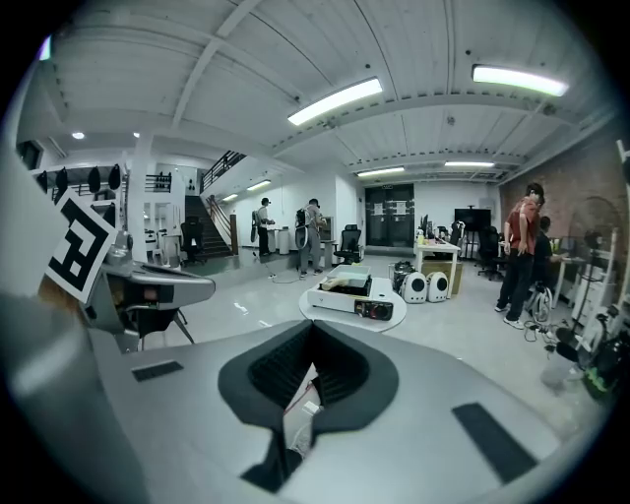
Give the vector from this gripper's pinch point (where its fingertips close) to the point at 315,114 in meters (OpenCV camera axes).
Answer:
(0.002, -1.676, 1.332)

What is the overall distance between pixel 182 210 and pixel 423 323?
203.38 inches

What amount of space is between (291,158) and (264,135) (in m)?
1.10

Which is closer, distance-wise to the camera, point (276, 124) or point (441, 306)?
point (441, 306)

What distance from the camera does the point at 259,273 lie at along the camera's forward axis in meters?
2.98

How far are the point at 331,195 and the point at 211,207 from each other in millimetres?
4951

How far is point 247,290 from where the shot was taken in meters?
2.37

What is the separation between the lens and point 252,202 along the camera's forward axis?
5.31 metres

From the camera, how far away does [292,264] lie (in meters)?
3.83

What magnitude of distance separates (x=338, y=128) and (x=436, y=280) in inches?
104.14

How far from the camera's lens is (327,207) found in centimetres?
363.4

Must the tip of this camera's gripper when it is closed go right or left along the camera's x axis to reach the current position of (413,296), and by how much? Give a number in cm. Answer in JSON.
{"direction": "right", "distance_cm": 126.2}

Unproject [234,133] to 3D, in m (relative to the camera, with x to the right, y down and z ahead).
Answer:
(-1.476, -2.105, 2.106)

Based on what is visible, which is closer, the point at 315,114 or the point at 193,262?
the point at 315,114

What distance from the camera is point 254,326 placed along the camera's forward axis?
4.769 feet

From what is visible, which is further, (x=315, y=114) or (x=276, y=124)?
(x=276, y=124)

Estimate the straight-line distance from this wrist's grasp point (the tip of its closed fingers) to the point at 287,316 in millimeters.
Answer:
1756

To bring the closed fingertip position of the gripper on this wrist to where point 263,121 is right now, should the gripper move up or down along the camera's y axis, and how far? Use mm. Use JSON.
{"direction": "up", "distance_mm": 2132}

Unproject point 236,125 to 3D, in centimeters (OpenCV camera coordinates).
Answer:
(-132.7, -207.0, 189.2)

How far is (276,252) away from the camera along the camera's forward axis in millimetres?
4519

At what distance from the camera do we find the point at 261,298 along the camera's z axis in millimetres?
2110

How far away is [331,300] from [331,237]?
3.10 meters

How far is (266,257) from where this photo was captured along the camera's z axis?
12.304ft

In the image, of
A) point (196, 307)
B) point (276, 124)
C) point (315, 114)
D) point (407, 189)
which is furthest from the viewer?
point (407, 189)

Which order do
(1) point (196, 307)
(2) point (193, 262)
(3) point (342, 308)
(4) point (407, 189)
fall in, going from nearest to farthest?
1. (3) point (342, 308)
2. (1) point (196, 307)
3. (2) point (193, 262)
4. (4) point (407, 189)

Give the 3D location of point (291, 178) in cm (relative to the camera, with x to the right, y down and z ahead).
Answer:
(-71.4, -208.6, 414.7)

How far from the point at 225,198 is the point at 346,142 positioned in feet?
17.50
